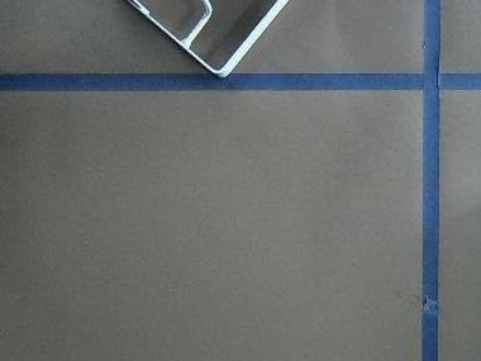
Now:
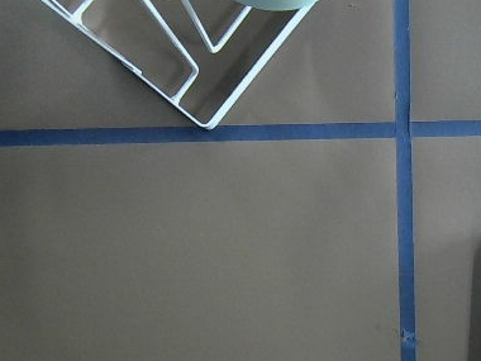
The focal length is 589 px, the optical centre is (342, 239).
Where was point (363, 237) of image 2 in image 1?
[386, 197]
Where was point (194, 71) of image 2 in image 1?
[207, 12]
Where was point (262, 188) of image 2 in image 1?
[279, 142]
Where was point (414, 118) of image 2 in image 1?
[444, 69]
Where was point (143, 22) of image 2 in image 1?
out of view
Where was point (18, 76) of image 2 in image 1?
[15, 14]
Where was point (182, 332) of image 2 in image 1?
[191, 295]
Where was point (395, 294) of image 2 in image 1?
[418, 259]
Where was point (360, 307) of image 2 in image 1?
[380, 271]
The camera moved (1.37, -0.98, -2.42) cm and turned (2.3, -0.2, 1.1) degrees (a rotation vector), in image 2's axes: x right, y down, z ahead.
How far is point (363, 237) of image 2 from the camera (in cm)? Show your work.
Same point in image 1: (386, 197)
Lens distortion: small
With the camera's turn undone = (386, 197) rotated by (-2.3, 0.2, -1.1) degrees = (387, 220)
Parallax in x = 387 − 363 = 24 px
Pixels from centre = 387 − 342 = 45 px
Depth = (focal length × move right − pixels from centre × move ahead) / parallax = (589 × 1.37 − 45 × (-2.42)) / 24 = (806.93 − (-108.9)) / 24 = 915.83 / 24 = 38.2 cm
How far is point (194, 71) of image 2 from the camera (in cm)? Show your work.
Same point in image 1: (207, 12)
Lens distortion: small
With the camera's turn undone = (207, 12) rotated by (-2.3, 0.2, -1.1) degrees = (207, 41)
Parallax in y = 41 − 71 = -30 px
Pixels from centre = 41 − 239 = -198 px
Depth = (focal length × move down − pixels from centre × move ahead) / parallax = (589 × (-0.98) − (-198) × (-2.42)) / (-30) = (-577.22 − 479.16) / (-30) = -1056.38 / (-30) = 35.2 cm
